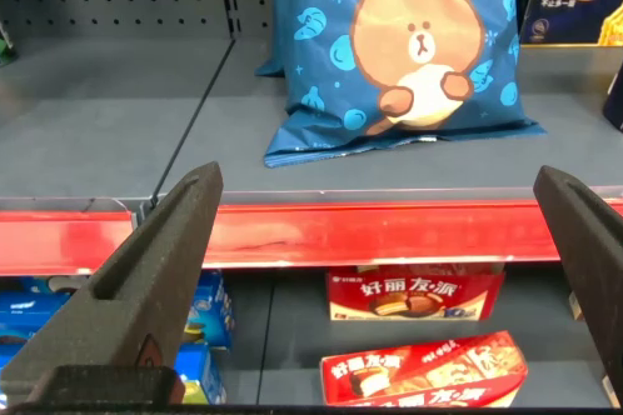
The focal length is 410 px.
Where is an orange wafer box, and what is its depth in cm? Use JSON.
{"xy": [463, 371], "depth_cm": 48.0}
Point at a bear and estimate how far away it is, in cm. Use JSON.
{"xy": [417, 33], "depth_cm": 25.0}
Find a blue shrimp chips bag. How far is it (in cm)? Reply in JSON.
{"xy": [397, 48], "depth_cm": 24.9}
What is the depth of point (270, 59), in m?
0.402
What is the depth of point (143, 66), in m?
0.405
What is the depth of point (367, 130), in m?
0.263
